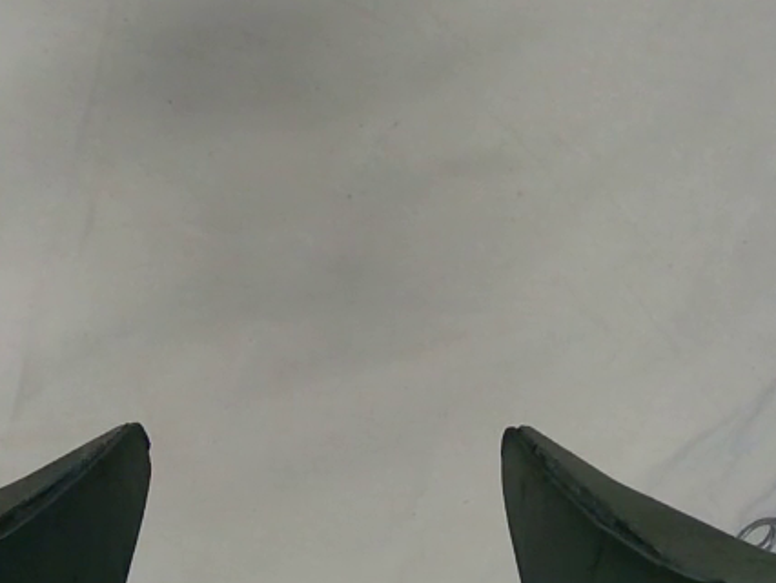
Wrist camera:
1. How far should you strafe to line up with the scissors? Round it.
9 in right
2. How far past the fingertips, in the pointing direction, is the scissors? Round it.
4 in
